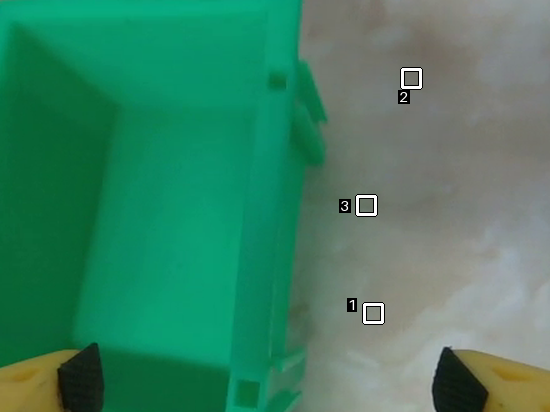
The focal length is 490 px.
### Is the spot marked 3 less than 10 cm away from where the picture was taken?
No.

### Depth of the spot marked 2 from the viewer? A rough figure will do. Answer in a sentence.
Along the camera's viewing axis, the spot marked 2 is 22 cm out.

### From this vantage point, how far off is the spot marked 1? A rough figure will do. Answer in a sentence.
As far as I can tell, the spot marked 1 is 20 cm from the camera.

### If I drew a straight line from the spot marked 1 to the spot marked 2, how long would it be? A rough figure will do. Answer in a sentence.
As the crow flies, the spot marked 1 to the spot marked 2 is 10 cm.

